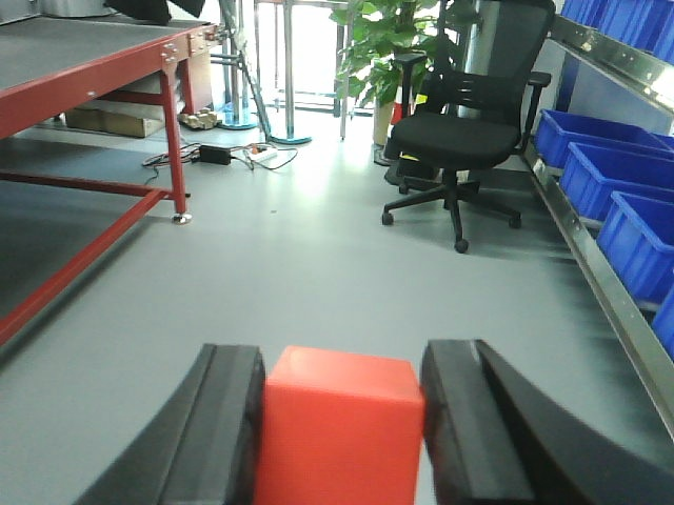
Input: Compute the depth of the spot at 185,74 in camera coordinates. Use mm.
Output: Approx. 2170 millimeters.
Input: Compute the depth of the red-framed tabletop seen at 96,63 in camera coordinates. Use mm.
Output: Approx. 1532 millimeters.
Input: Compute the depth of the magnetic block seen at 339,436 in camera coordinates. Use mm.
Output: Approx. 93 millimeters.
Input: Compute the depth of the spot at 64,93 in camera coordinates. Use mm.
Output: Approx. 1409 millimeters.
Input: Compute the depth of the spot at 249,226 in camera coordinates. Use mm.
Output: Approx. 2279 millimeters.
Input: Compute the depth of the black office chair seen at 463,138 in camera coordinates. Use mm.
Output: Approx. 2084 millimeters.
